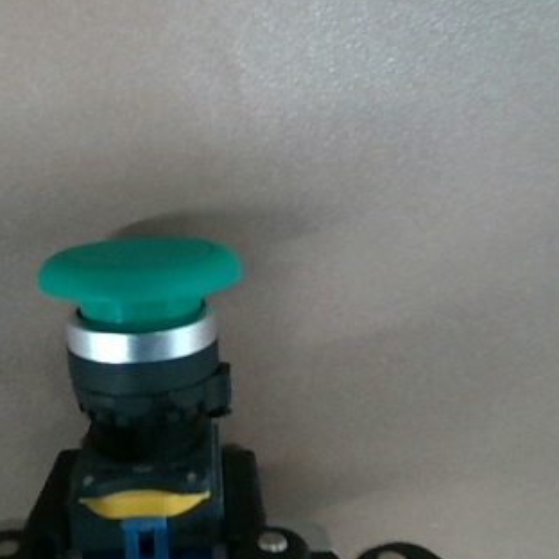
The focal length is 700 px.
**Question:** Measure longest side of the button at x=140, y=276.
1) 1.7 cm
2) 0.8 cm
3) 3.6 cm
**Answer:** 3)

